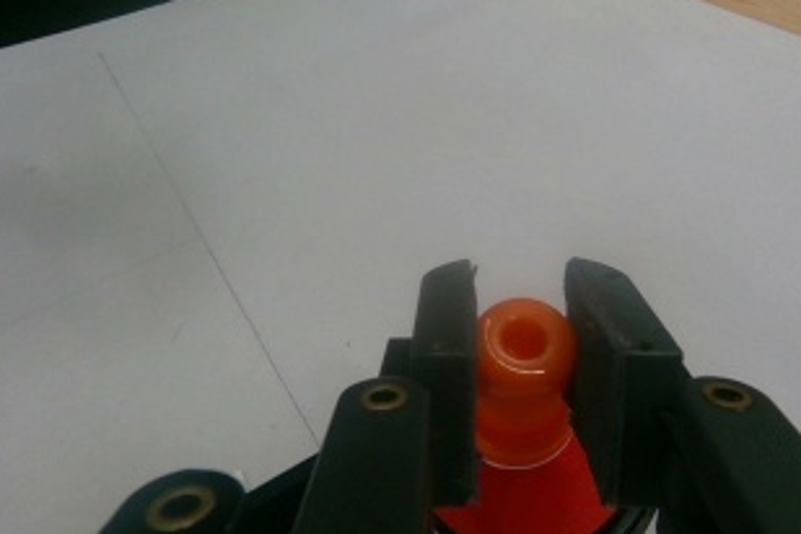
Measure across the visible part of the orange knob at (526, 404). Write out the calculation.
True span ≈ 2.8 cm
Endpoints: (526, 299), (526, 465)
Span in pixels = 465 − 299 = 166 px
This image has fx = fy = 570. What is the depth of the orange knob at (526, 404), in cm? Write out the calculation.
Distance = focal length × true span ÷ span in pixels = 570 × 2.8 ÷ 166 = 9.6 cm
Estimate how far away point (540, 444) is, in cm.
9.4
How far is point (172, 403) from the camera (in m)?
0.167
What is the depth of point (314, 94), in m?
0.280
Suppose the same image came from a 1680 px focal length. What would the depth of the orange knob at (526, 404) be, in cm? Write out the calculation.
Distance = focal length × true span ÷ span in pixels = 1680 × 2.8 ÷ 166 = 28.3 cm
